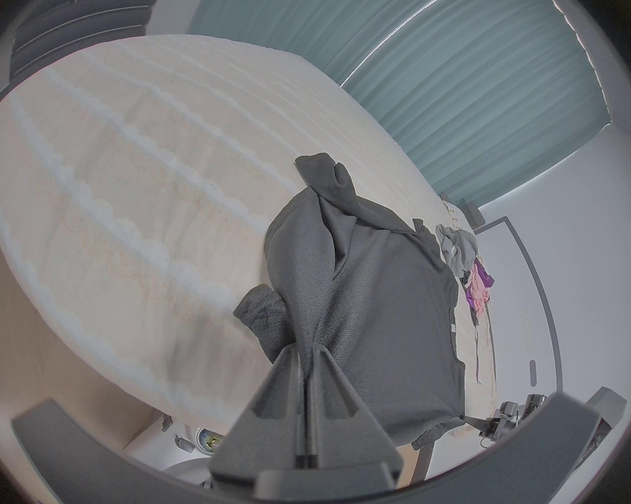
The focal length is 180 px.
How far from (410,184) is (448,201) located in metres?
1.327

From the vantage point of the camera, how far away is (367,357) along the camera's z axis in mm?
167

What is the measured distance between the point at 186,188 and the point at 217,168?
0.043 metres

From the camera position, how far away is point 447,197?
1567 millimetres

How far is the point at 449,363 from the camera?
30.6 centimetres

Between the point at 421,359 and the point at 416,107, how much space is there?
5.617ft

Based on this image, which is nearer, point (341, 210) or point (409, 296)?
point (341, 210)

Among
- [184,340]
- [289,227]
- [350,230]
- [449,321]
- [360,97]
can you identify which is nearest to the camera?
[184,340]

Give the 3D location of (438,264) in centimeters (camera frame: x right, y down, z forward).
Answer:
(33.5, 3.3, 44.7)

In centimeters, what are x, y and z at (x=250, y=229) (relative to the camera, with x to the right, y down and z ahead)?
(-6.0, -2.1, 16.1)

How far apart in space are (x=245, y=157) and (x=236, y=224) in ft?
0.308

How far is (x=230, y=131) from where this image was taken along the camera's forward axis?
0.629 feet

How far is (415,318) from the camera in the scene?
261 mm

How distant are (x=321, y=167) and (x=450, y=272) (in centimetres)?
50.2

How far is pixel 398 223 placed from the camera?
1.143 ft

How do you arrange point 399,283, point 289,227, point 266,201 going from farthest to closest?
point 399,283 → point 266,201 → point 289,227

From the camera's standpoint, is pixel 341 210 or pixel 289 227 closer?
pixel 289 227

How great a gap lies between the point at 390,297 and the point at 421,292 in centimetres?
12.1

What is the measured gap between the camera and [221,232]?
14.2 cm

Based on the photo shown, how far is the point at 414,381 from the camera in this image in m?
0.204

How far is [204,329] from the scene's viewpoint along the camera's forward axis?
107 mm

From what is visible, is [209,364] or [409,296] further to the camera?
[409,296]

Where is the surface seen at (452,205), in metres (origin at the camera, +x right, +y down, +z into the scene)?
(1.133, -0.384, 1.290)
